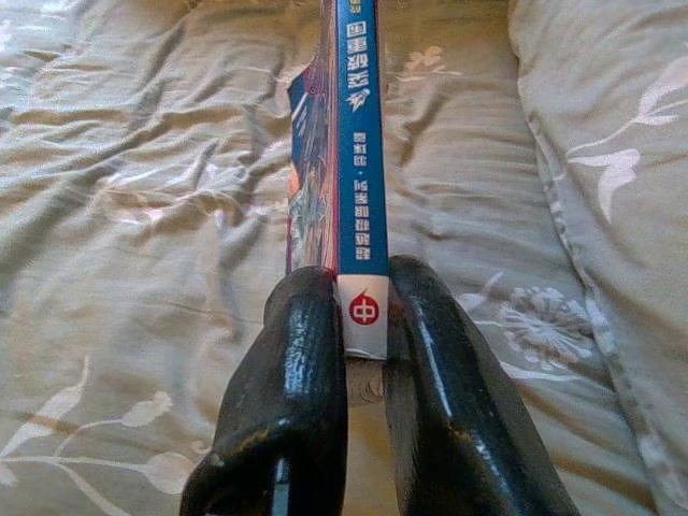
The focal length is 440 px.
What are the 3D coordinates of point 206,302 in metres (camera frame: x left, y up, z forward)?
(0.094, -0.036, 0.308)

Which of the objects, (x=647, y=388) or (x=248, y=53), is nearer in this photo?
(x=647, y=388)

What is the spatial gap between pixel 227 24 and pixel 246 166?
26.5 cm

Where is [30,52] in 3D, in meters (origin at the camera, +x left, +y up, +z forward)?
(0.373, 0.242, 0.526)

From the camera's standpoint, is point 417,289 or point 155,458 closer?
point 417,289

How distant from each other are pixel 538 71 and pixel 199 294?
0.346 m

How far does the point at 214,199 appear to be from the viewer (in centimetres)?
37.2

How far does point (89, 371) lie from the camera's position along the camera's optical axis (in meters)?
0.282

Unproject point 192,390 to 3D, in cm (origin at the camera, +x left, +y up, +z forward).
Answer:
(9.2, -8.7, 27.0)

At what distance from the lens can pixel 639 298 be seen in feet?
0.752

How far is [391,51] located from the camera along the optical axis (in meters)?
0.502

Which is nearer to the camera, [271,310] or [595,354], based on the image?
[271,310]

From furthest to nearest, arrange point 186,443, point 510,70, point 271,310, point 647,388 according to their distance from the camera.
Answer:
point 510,70 → point 186,443 → point 647,388 → point 271,310

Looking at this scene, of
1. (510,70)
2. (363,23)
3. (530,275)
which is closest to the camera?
(363,23)

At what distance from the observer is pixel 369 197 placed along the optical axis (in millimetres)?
90

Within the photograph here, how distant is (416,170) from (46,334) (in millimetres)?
313

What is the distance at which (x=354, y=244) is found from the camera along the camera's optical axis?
0.086m

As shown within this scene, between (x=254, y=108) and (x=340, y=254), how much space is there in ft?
1.327

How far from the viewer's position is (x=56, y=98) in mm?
471

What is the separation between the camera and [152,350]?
0.288m

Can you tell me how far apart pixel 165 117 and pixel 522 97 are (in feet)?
1.157

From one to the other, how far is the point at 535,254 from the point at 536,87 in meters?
0.161

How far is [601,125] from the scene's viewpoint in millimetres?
297
